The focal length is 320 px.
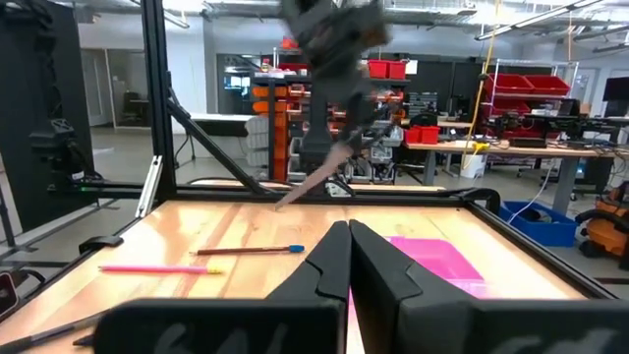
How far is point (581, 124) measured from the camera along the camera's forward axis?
310.2 centimetres

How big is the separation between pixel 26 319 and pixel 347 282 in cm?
44.8

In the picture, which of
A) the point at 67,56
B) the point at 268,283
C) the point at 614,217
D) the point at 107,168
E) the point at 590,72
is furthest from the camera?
the point at 590,72

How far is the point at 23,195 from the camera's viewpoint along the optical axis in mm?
2115

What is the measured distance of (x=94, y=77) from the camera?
453.2 cm

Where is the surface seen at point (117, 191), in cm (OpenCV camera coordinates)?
(-45.5, 3.0, 72.4)

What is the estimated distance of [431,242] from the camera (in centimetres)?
49.9

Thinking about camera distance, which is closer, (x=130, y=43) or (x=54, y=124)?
(x=54, y=124)

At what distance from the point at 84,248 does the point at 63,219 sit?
263.7 centimetres

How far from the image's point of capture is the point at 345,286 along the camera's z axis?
6.3 cm

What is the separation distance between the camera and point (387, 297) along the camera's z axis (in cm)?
6.2

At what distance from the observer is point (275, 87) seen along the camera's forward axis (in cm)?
241.5

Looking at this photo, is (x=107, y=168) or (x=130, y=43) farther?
(x=130, y=43)

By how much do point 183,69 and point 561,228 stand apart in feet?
15.468

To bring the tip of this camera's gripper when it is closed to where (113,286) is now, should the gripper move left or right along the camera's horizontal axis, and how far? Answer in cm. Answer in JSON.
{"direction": "left", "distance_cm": 27.1}

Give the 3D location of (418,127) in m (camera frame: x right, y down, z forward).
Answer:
(0.733, -0.365, 2.276)

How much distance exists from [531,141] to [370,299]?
304.6 centimetres

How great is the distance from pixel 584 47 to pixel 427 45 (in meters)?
2.165

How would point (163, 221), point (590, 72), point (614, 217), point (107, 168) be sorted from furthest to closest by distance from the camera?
point (590, 72), point (107, 168), point (614, 217), point (163, 221)

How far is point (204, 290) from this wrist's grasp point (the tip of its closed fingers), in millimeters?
358

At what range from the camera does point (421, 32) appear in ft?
14.369

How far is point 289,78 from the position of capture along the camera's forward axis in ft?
7.767

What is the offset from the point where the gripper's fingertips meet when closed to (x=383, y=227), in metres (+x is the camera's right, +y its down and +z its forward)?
(0.123, 0.078, 0.516)

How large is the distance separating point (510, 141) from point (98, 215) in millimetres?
3442

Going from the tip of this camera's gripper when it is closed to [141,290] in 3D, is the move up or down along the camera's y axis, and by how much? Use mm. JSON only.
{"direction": "down", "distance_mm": 124}

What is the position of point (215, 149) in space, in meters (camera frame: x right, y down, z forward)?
(-0.224, -0.063, 0.713)
